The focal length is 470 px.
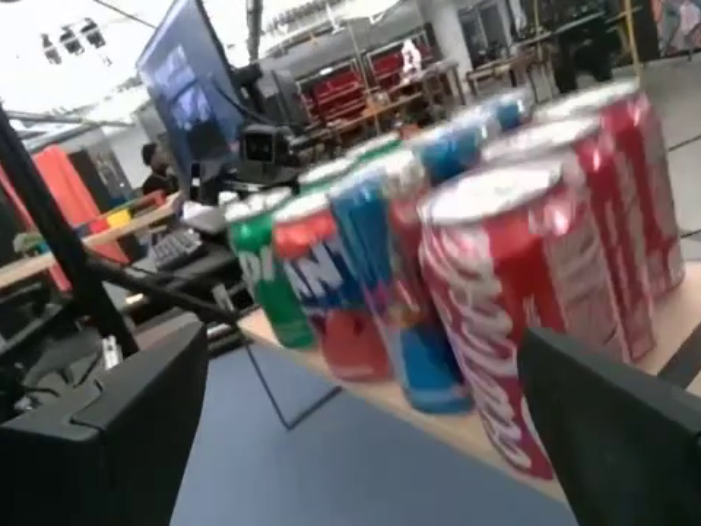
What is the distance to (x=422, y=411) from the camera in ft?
1.138

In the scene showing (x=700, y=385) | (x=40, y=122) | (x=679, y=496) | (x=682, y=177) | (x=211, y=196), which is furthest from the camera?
(x=40, y=122)

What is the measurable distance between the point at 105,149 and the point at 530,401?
4478mm

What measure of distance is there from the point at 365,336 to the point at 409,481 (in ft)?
0.503

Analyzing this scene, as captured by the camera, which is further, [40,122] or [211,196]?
[40,122]

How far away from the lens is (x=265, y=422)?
594 mm

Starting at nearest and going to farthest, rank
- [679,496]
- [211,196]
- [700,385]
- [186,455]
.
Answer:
[679,496] < [186,455] < [700,385] < [211,196]

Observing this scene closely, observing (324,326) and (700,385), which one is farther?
(324,326)

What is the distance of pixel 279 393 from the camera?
641 mm

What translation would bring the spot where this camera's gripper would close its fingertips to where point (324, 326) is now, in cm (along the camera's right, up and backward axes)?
(-2.6, -3.5, -28.9)

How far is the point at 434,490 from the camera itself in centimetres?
41.6

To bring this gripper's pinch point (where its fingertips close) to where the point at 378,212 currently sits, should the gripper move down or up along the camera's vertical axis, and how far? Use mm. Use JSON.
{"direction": "up", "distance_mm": 50}

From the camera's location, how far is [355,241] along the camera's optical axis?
0.313 meters

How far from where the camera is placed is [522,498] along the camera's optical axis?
1.244 ft

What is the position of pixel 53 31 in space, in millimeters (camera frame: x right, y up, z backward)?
(-2414, 1881, -3661)

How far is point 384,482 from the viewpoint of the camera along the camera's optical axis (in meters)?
0.442

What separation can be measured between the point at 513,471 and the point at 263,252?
30.3 cm

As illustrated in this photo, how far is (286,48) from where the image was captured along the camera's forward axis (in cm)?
410.2

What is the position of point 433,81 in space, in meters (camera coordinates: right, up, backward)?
(0.736, 1.639, -4.300)

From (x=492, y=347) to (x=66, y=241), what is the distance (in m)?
0.738

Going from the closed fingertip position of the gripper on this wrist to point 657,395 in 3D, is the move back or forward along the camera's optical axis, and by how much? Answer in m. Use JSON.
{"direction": "back", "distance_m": 0.035}

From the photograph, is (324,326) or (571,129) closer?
(571,129)

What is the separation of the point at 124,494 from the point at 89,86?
4.622 m

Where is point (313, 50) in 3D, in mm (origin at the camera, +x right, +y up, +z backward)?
(-333, 1869, -4134)

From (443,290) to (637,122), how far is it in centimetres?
17.5

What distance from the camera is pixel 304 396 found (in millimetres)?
614

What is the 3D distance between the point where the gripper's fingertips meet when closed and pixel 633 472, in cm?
5.4
